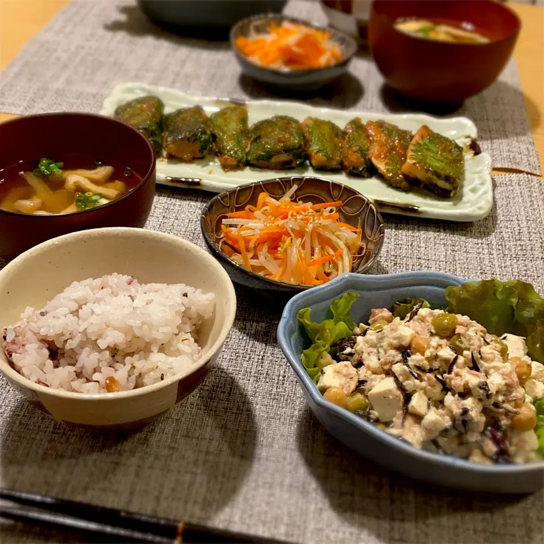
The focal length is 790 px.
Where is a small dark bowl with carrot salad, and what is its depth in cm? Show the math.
Pixel: (292, 234)
Endpoints: (202, 234), (382, 232)
Apparent size = sqrt((382 - 202)^2 + (234 - 232)^2) = 180 px
True size: about 11.5 cm
Distance from the camera = focal length * true size / apparent size = 790 * 11.5 / 180 = 50.5 cm
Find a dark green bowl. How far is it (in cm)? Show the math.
Pixel: (294, 75)
Endpoints: (231, 42), (347, 69)
Apparent size = sqrt((347 - 231)^2 + (69 - 42)^2) = 119 px
True size: about 10.4 cm
Distance from the camera = focal length * true size / apparent size = 790 * 10.4 / 119 = 69.0 cm
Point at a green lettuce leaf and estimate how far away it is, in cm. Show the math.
Pixel: (327, 331)
Endpoints: (304, 366), (351, 293)
Apparent size = sqrt((351 - 304)^2 + (366 - 293)^2) = 87 px
True size: about 4.7 cm
Distance from the camera = focal length * true size / apparent size = 790 * 4.7 / 87 = 42.7 cm
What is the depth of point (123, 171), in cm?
51.3
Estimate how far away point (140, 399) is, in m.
0.373
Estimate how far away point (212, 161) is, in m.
0.595
